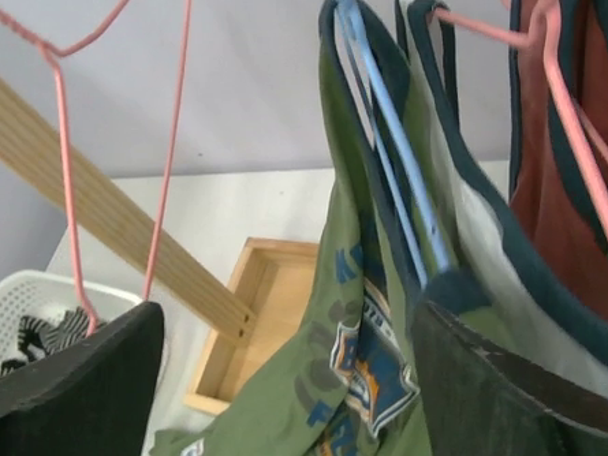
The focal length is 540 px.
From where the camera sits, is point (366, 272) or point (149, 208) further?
point (149, 208)

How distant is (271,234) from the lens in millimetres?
804

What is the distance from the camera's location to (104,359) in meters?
0.100

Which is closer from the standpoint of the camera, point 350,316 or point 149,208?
point 350,316

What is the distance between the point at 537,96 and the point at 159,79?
596 mm

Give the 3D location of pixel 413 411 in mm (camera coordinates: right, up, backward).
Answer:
(88, -148, -430)

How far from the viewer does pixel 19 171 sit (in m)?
0.410

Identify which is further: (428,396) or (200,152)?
(200,152)

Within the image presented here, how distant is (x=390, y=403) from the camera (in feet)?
1.431

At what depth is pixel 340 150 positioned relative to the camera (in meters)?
0.349

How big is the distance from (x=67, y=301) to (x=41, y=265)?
0.751ft

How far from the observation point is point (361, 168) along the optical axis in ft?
1.161

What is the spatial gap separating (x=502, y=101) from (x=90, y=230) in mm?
489

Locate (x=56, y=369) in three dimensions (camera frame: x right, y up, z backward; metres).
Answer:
(-0.042, -0.024, -0.091)

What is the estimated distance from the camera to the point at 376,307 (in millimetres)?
453

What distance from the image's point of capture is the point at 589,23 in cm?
24.8

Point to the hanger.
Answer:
[391,118]

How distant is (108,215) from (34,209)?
24.74 inches
